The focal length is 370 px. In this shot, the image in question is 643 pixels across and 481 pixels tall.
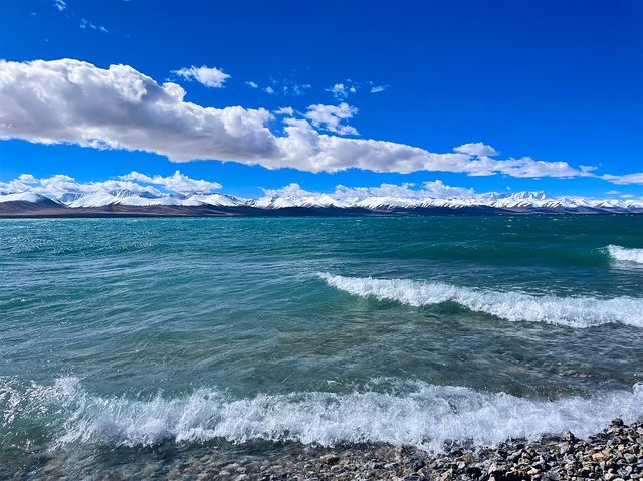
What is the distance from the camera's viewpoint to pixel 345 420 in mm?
7844

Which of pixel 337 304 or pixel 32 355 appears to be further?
pixel 337 304

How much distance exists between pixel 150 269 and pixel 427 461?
2680 cm

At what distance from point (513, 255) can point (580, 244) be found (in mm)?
16244

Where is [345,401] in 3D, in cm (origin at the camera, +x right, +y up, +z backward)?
(54, -368, -856)

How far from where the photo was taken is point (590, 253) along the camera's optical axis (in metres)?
35.9

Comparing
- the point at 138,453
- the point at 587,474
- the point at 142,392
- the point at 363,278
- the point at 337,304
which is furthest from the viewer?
the point at 363,278

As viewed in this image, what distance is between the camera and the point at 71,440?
24.6ft

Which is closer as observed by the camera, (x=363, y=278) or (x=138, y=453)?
(x=138, y=453)

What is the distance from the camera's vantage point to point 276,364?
10727 millimetres

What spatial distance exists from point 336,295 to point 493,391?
35.6ft

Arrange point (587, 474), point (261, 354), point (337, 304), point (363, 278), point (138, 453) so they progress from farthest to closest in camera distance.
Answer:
point (363, 278) → point (337, 304) → point (261, 354) → point (138, 453) → point (587, 474)

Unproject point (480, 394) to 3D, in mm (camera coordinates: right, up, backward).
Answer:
(3743, -3613, -8781)

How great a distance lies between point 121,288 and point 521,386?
20514mm

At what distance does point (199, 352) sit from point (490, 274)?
67.7 feet

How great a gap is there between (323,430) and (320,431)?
0.15 feet

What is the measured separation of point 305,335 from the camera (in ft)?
43.2

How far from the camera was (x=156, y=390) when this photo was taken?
9.34 meters

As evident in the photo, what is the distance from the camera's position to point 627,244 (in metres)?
44.9

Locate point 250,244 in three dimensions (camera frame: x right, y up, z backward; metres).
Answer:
(-9.44, -0.54, -49.81)

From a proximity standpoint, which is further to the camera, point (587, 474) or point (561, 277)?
point (561, 277)

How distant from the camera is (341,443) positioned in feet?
23.8

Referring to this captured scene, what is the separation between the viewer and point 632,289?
2023 cm
